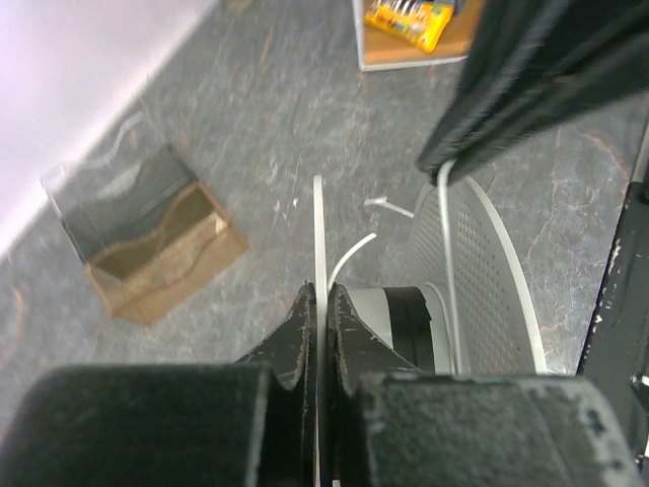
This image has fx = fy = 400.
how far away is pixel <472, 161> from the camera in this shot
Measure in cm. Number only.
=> 13.8
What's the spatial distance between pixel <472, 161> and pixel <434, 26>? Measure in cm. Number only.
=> 50.8
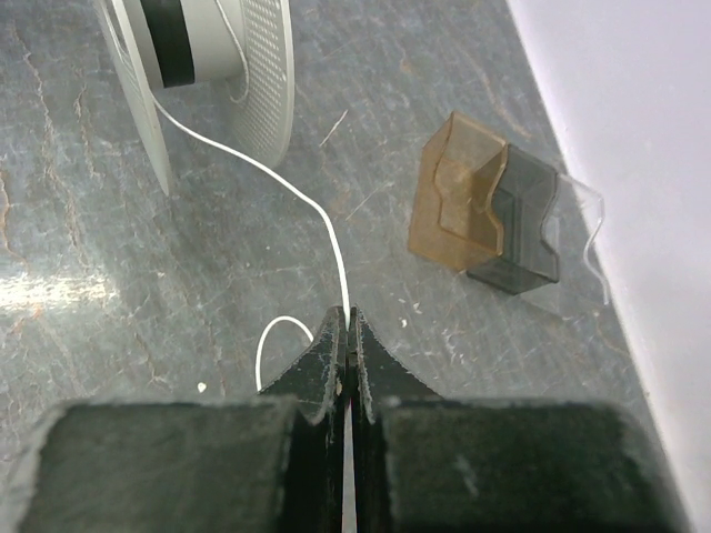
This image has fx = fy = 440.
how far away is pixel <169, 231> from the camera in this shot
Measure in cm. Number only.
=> 37.4
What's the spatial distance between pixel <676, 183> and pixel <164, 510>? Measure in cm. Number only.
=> 70.1
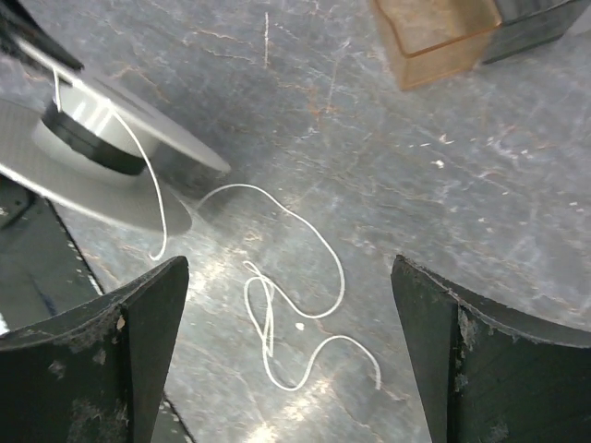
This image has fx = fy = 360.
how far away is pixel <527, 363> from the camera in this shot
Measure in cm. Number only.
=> 6.5
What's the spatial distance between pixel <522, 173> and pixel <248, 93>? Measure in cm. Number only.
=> 28.3
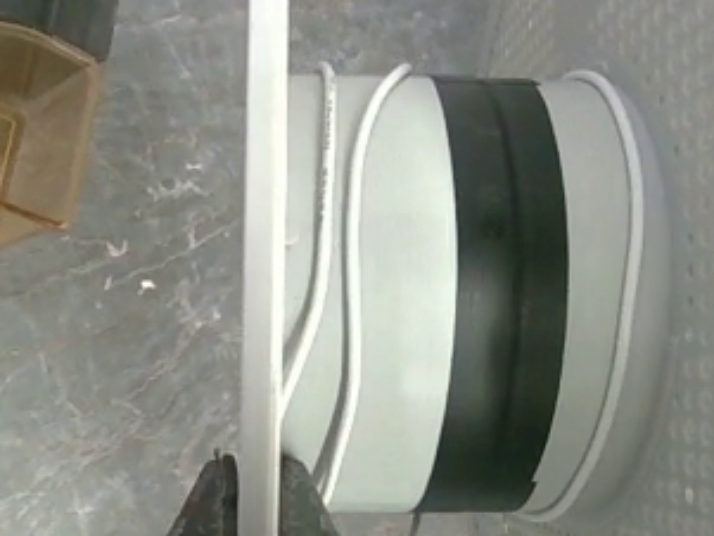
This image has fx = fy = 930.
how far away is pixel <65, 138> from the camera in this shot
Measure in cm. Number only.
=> 40.6
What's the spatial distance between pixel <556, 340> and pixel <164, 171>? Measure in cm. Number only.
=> 39.6
